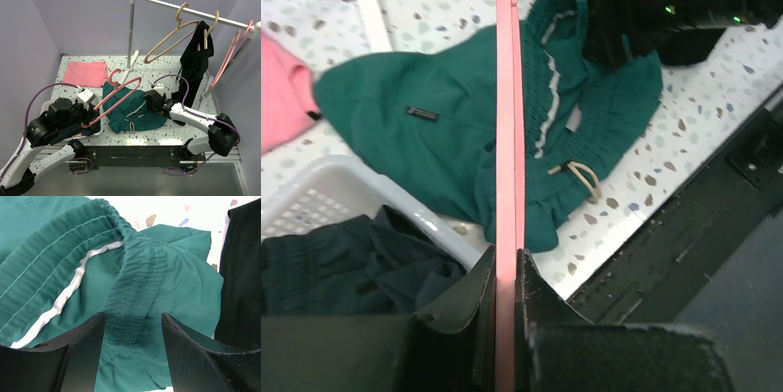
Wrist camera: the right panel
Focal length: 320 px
Out of the shorts at column 424, row 139 and the white basket at column 310, row 196, which is closer in? white basket
Which is the far one, the spot at pixel column 527, row 229 or the spot at pixel column 658, row 156? spot at pixel column 658, row 156
please estimate depth for the dark garment at column 342, row 262
In centimetres, please. 32.8
From the camera, how far is the spot at pixel column 377, row 284? In centimetres, please. 31.5
From the camera's viewpoint, is the spot at pixel column 544, row 178 closer in than the spot at pixel column 570, row 292? yep
